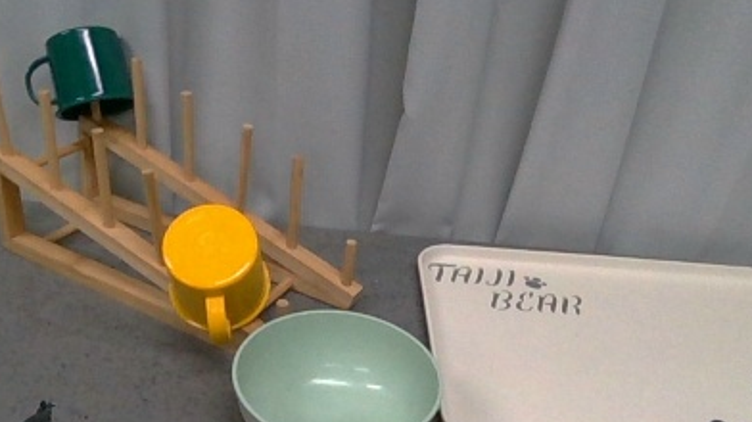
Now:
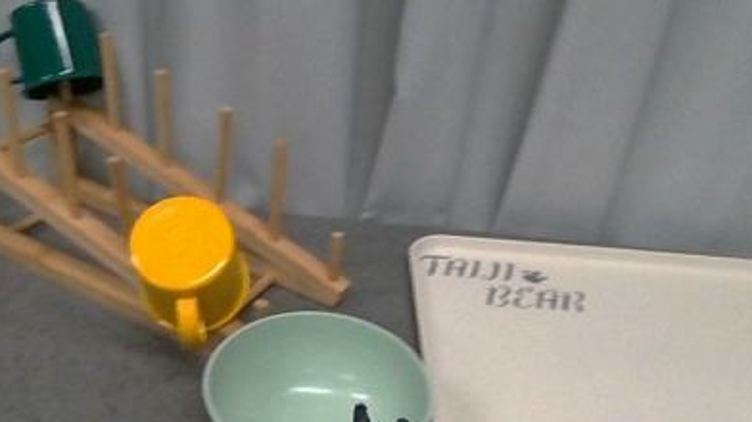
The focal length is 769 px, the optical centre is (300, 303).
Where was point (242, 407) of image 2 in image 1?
[268, 397]
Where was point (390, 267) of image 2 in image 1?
[399, 274]
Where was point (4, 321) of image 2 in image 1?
[42, 322]
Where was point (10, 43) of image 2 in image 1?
[46, 67]
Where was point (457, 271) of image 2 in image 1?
[462, 277]
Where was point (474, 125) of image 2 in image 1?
[477, 142]
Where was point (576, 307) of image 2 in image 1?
[574, 310]
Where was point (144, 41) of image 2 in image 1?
[170, 65]
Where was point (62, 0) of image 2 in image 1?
[94, 28]
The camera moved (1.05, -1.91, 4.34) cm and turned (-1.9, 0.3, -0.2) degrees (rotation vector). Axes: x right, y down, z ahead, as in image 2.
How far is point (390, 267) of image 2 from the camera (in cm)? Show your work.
Same point in image 1: (399, 274)
Lens distortion: small
With the camera's turn undone = (399, 274) rotated by (1.9, -0.3, 0.2) degrees = (395, 249)
Shift in y = 249 - 267 = -18 px
Pixels from centre = 249 - 303 = -54 px
Depth = (focal length * move down - pixels from centre * move ahead) / shift = (769 * (-1.91) - (-54) * 4.34) / (-18) = (-1468.79 - (-234.36)) / (-18) = -1234.43 / (-18) = 68.6 cm
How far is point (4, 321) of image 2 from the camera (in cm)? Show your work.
Same point in image 1: (42, 322)
Lens distortion: small
With the camera's turn undone = (42, 322) rotated by (1.9, -0.3, 0.2) degrees = (38, 296)
Shift in x = 38 - 4 = 34 px
Pixels from centre = 38 - 300 = -262 px
Depth = (focal length * move right - pixels from centre * move ahead) / shift = (769 * 1.05 - (-262) * 4.34) / 34 = (807.45 - (-1137.08)) / 34 = 1944.53 / 34 = 57.2 cm
